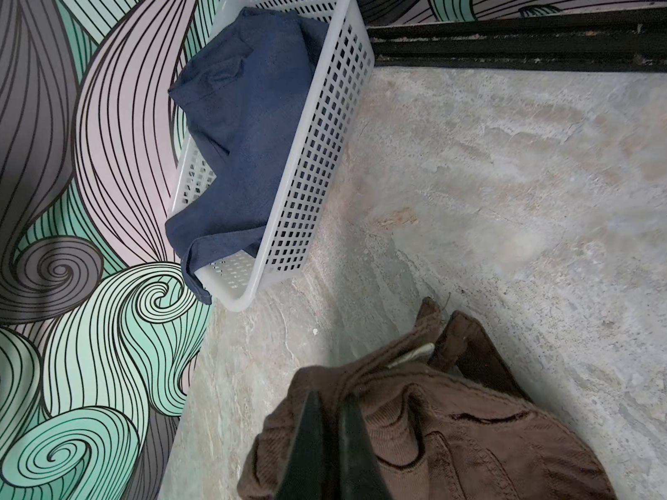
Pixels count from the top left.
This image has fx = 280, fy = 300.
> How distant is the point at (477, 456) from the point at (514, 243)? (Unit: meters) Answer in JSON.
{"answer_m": 0.154}
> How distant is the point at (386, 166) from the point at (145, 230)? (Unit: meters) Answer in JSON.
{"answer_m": 0.382}
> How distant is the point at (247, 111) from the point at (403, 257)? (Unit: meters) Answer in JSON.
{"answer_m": 0.227}
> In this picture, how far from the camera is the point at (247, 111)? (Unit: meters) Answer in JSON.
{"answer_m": 0.309}
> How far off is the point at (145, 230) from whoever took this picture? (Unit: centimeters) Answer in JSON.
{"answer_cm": 44.0}
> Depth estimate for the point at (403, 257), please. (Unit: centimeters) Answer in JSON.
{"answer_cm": 29.8}
